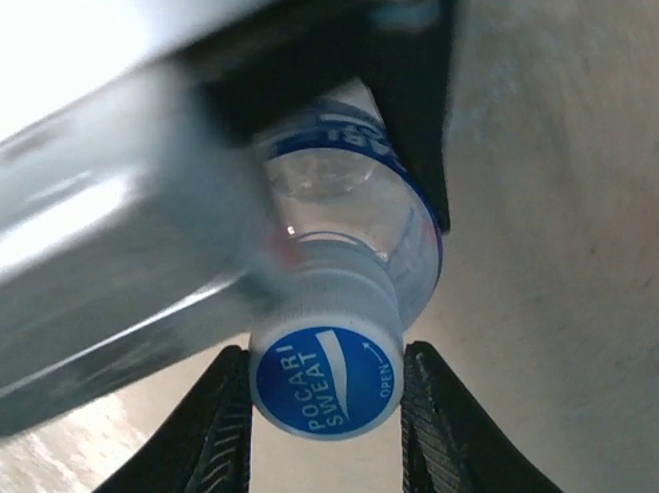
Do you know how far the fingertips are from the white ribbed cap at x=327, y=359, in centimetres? 0.8cm.
